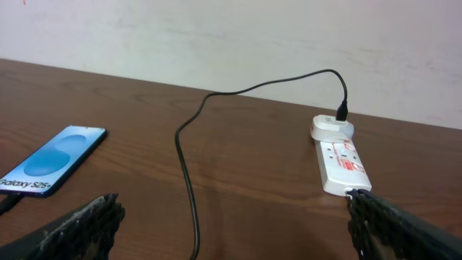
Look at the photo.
Along the gripper's forward direction, how far do the fingertips have left to the phone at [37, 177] in cm? Number only. 18.2
Please say if the phone is on the left or right of the tool. left
